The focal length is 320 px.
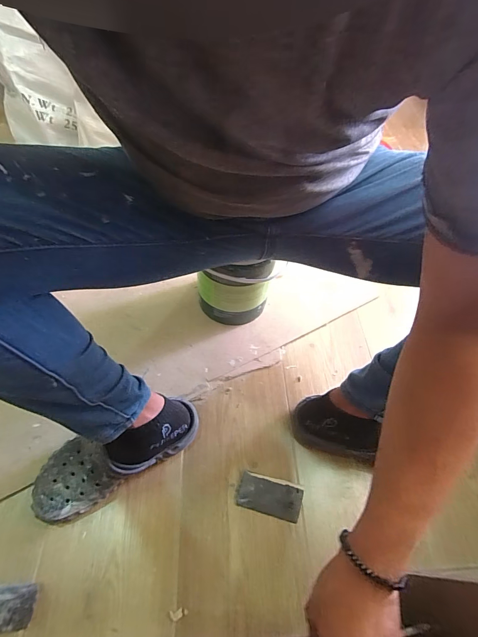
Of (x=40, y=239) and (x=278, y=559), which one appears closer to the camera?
(x=40, y=239)

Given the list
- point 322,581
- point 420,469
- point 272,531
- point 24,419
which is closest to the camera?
point 420,469

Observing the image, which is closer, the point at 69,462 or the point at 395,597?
the point at 395,597

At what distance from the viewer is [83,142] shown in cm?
87.5

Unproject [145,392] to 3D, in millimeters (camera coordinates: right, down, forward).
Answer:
(-138, 110, 480)

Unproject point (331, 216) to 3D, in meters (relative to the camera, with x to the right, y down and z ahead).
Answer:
(0.111, -0.122, 0.390)

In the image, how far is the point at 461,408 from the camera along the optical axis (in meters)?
0.259

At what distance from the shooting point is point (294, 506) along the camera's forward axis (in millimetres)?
543

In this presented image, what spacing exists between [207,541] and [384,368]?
38.4 cm

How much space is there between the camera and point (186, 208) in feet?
1.151

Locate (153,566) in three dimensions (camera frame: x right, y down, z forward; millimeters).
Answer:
(-127, 371, 484)

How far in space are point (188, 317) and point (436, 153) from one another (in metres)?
0.597

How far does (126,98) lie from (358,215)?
27.1 centimetres

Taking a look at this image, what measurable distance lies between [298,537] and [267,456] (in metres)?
0.130

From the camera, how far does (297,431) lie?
62.6 centimetres

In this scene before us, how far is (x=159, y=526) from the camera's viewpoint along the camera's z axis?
516 millimetres

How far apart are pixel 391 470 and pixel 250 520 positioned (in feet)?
1.066

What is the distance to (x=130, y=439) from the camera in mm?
466

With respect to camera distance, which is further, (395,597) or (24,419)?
(24,419)

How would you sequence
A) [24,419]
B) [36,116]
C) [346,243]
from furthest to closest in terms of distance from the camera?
[36,116] > [24,419] > [346,243]

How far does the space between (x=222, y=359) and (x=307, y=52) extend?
572mm

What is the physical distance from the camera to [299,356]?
0.715 m

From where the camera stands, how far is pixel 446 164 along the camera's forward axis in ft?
0.706
